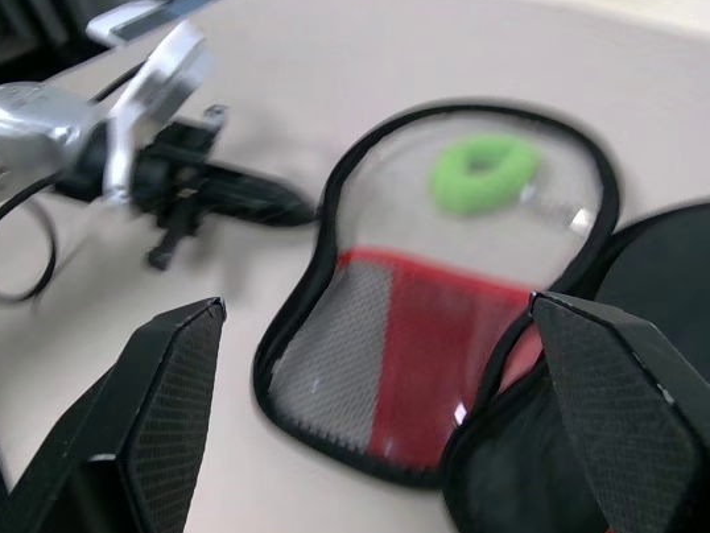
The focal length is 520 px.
Please report the distance between the lens and pixel (690,459). Answer in cm. Tell me briefly.

Estimated at 6.4 cm.

Please report the distance between the lens and pixel (132,474). Answer in cm. Tell me briefly.

Estimated at 6.0 cm.

Please report the distance between the lens and pixel (517,240). Answer in cm. Tell me briefly.

Estimated at 32.0 cm.

Please report the distance between the lens and pixel (289,301). Answer in cm. Tell me briefly.

Estimated at 30.1 cm.

Please report the distance between the lens and pixel (471,326). Answer in cm. Tell me briefly.

Estimated at 27.9 cm.

